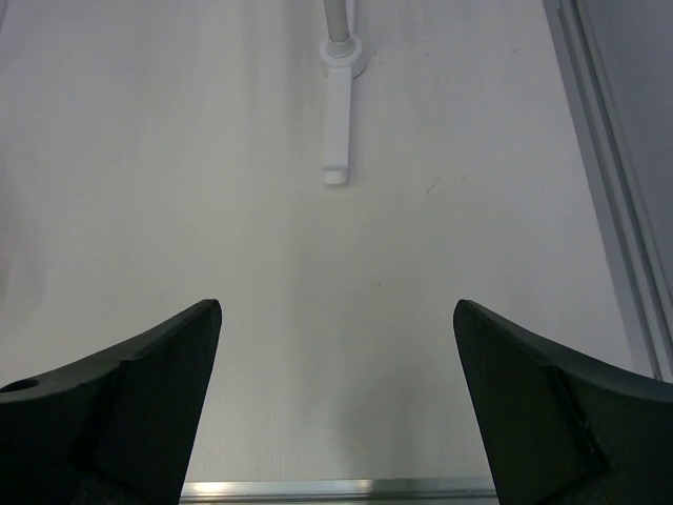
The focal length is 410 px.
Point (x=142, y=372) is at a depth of 4 inches.
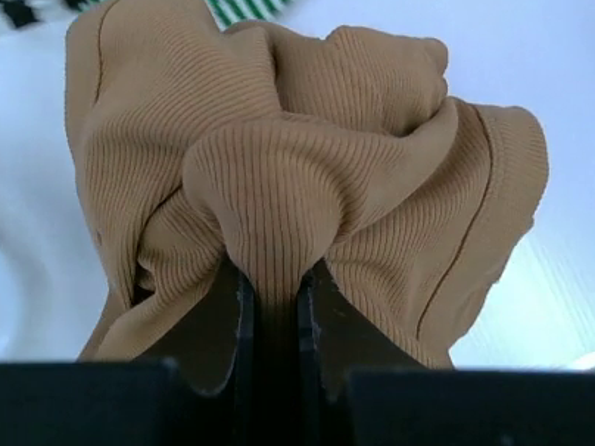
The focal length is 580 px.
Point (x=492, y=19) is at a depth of 16 inches.
